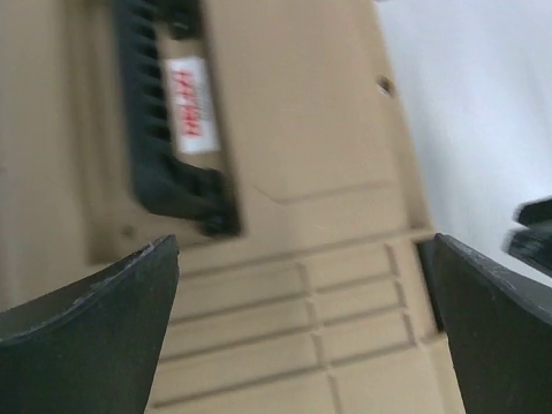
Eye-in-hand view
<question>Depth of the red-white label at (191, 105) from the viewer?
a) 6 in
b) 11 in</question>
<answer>b</answer>
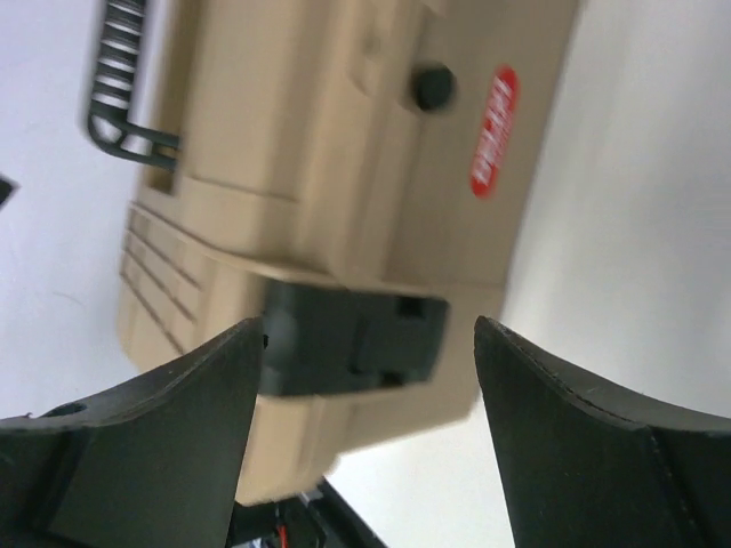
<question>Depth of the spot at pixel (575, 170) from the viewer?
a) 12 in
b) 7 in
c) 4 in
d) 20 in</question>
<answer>a</answer>
